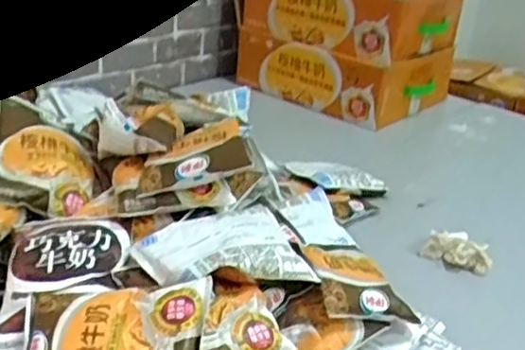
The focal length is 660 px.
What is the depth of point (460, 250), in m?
0.711
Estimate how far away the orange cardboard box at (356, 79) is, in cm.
119.0
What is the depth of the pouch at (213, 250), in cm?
52.4
